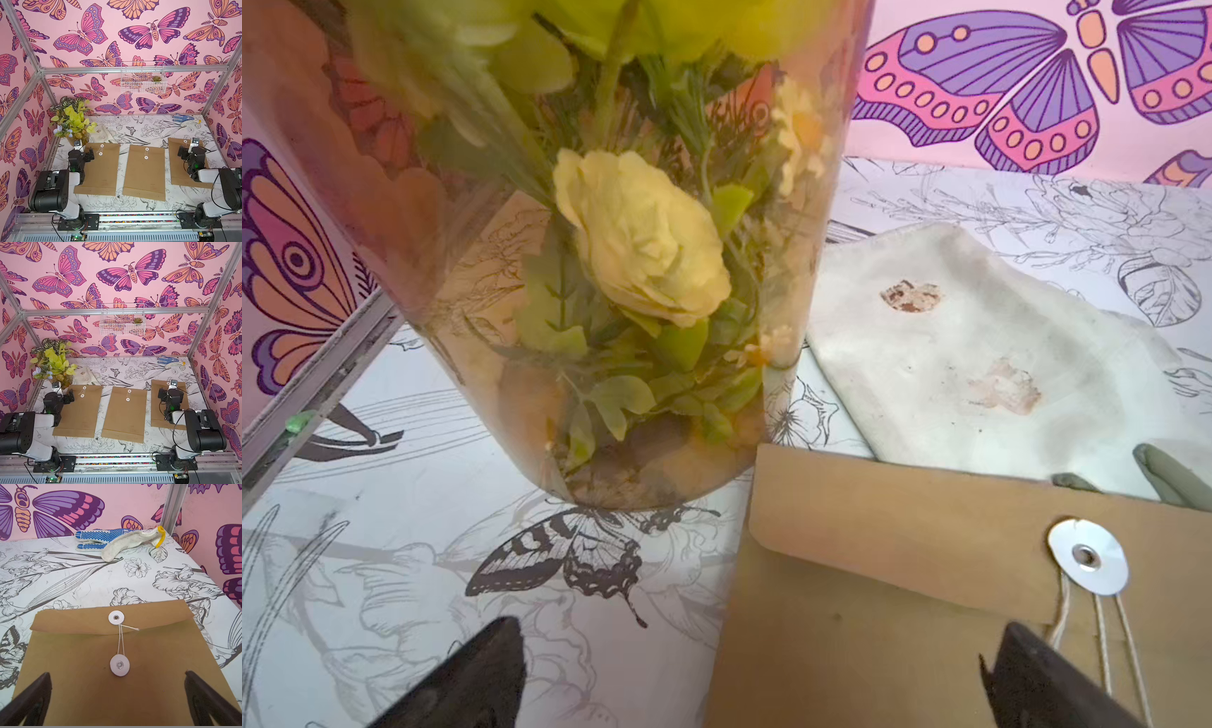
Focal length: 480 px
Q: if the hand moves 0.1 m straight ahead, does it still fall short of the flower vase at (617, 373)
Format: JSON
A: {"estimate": false}
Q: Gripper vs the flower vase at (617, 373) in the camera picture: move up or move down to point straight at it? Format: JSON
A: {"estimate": "up"}
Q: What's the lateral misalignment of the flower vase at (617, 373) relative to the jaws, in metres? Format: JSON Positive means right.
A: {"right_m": -0.040}
